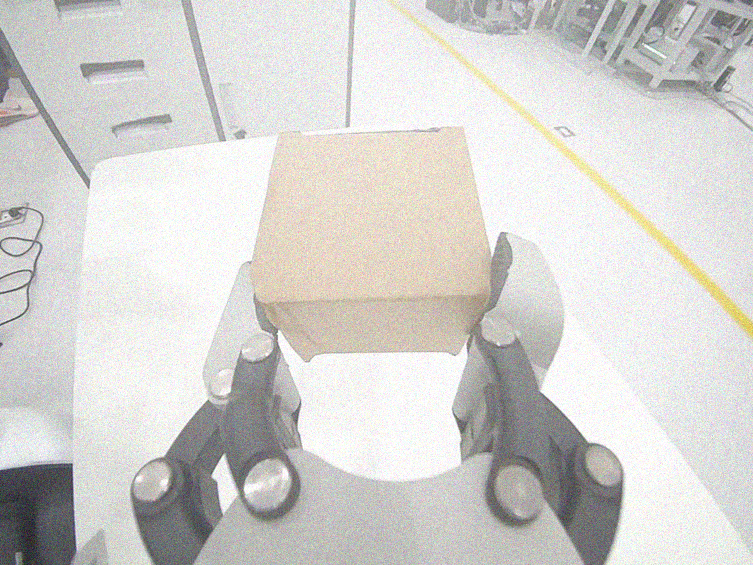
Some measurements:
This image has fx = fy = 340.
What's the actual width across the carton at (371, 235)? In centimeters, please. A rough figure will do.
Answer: 7
